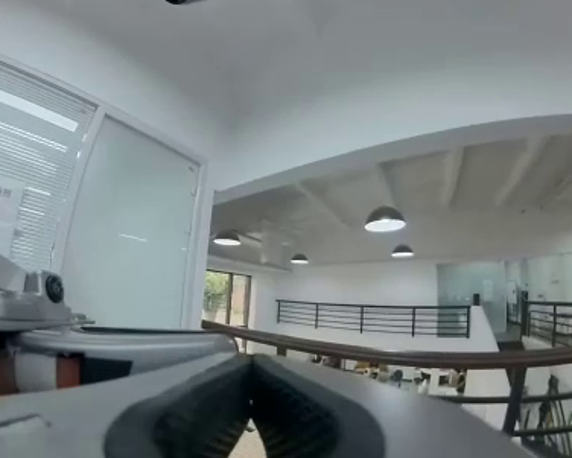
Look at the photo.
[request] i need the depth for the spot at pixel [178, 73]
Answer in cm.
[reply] 180 cm
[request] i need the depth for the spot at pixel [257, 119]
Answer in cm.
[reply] 216 cm
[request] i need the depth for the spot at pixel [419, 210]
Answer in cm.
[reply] 660 cm
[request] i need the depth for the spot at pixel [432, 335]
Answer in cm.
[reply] 615 cm
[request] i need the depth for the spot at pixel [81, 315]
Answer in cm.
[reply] 97 cm
